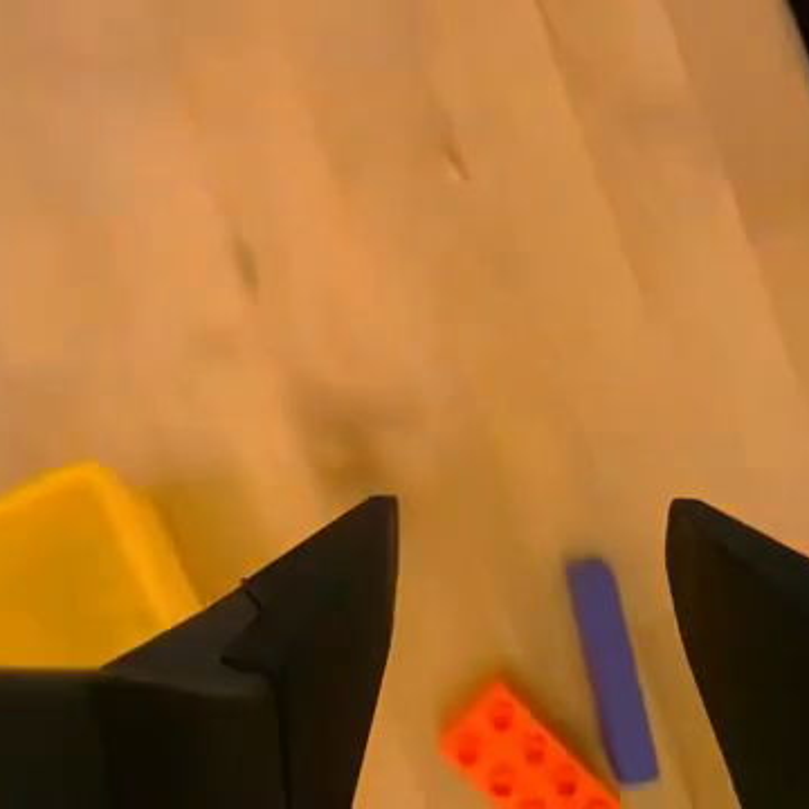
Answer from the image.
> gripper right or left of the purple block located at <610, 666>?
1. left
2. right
1. left
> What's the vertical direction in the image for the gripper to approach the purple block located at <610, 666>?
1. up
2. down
2. down
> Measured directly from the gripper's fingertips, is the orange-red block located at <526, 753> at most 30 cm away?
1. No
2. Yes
2. Yes
